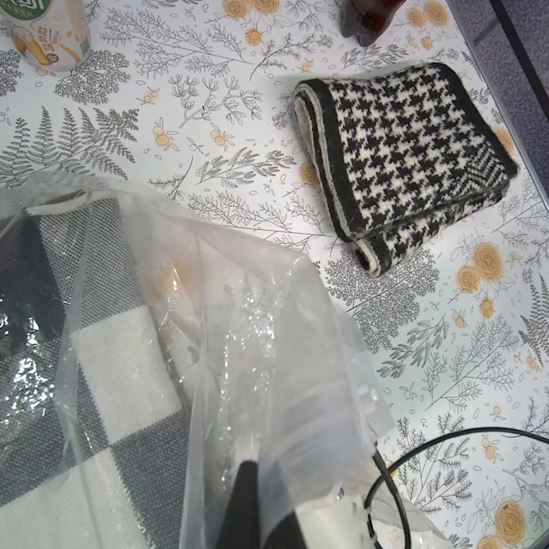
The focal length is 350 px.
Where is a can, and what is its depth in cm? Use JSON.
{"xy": [44, 20], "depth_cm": 26.7}
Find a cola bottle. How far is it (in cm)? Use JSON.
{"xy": [370, 18], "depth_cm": 40.1}
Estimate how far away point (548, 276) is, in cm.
44.6
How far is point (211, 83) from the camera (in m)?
0.368
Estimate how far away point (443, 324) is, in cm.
38.6
